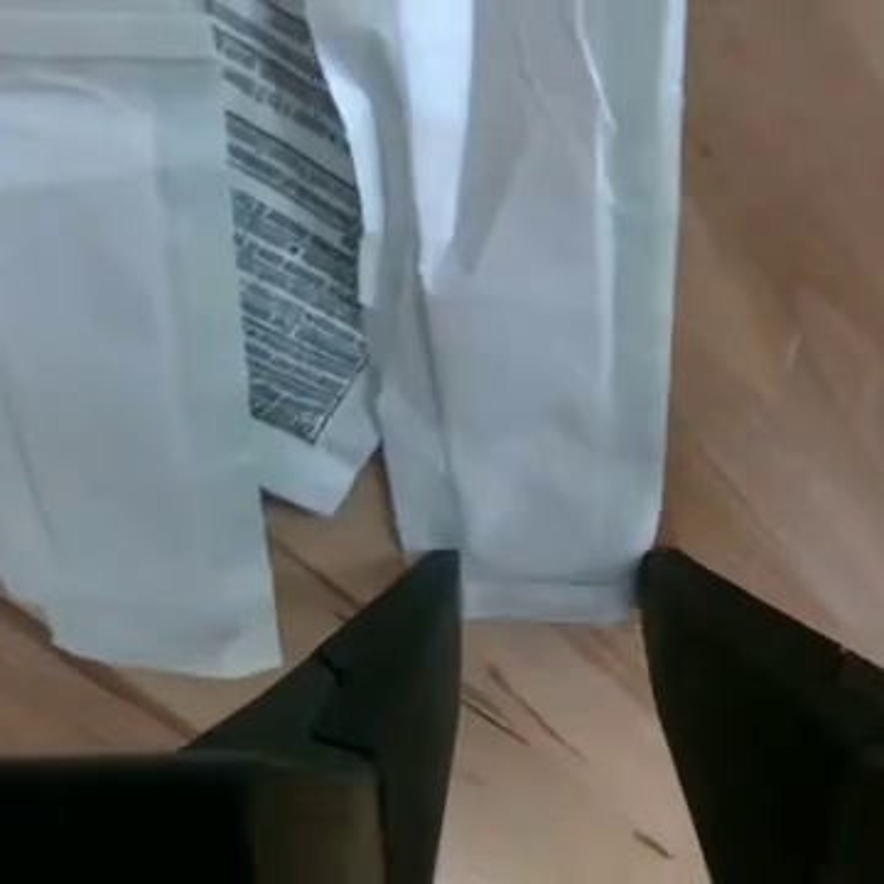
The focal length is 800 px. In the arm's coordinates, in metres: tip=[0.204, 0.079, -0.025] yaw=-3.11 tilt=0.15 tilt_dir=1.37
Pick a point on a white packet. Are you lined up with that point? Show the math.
White packet: pixel (38, 119)
Spot straight below the gripper: (562, 579)
Gap right in the picture ~ -0.049 m
Gap up in the picture ~ 0.061 m
Picture right, in the arm's axes = (cos(yaw), sin(yaw)) = (cos(-3.11), sin(-3.11)) = (-1.000, -0.032)
Picture up, in the arm's axes = (-sin(yaw), cos(yaw)) = (0.032, -1.000)
Move = gap right * picture right + gap up * picture up = -0.049 * (-1.000, -0.032) + 0.061 * (0.032, -1.000) = (0.051, -0.059) m
Goal = tip + move = (0.204, 0.079) + (0.051, -0.059) = (0.255, 0.020) m
Distance to move = sqrt(0.051**2 + (-0.059)**2) = 0.078 m
Lined up (within 0.02 m)? 0.078 >= 0.02, so no
